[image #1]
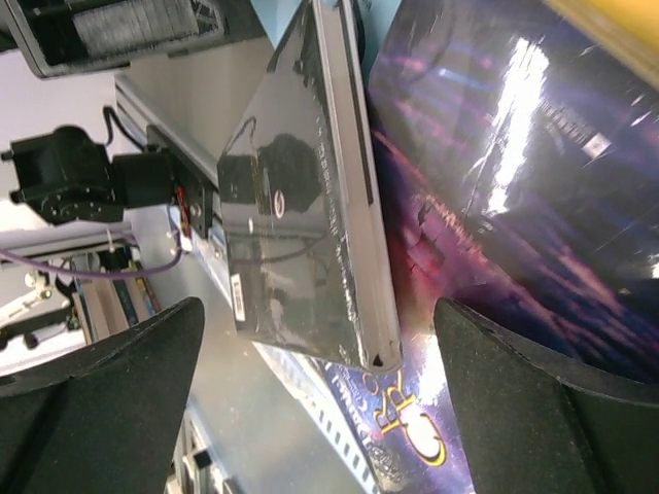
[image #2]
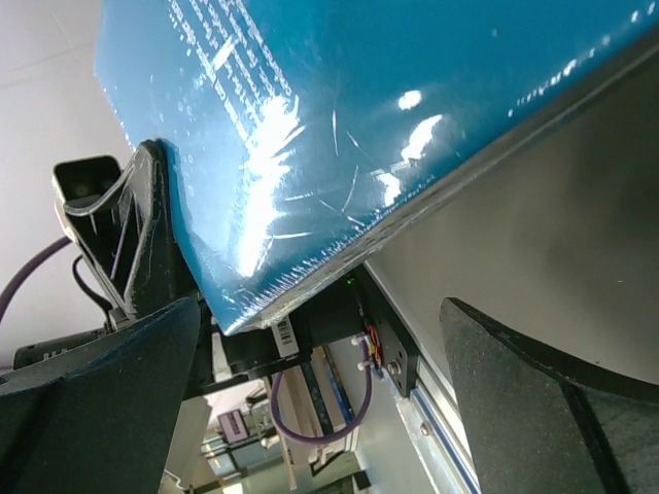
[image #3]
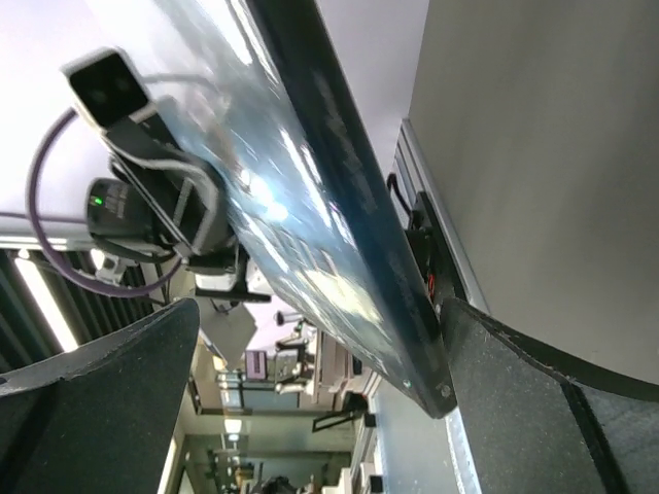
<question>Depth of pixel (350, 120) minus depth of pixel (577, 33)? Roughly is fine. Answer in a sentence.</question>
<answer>My estimate is -138 mm.</answer>
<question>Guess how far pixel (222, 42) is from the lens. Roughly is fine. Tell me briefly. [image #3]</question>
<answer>Approximately 107 mm.</answer>
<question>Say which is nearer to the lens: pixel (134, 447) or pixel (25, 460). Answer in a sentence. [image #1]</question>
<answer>It looks like pixel (25, 460) is nearer.</answer>
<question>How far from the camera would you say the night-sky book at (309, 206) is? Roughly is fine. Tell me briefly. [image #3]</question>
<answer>126 mm.</answer>
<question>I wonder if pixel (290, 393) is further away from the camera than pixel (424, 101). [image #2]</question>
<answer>yes</answer>
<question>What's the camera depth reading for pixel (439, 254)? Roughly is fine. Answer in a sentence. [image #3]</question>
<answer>It's roughly 454 mm from the lens.</answer>
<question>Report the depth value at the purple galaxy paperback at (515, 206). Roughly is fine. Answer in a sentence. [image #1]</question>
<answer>I'd estimate 118 mm.</answer>
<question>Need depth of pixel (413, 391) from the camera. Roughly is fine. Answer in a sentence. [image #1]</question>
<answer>Its depth is about 176 mm.</answer>
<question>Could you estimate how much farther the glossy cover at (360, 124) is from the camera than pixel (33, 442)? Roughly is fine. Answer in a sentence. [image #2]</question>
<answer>Depth difference is 23 mm.</answer>
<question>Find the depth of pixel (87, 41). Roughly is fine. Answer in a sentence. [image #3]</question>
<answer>The depth is 613 mm.</answer>
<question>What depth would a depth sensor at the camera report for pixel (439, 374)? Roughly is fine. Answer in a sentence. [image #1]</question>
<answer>The depth is 161 mm.</answer>
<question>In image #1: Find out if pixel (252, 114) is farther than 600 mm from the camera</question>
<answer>no</answer>
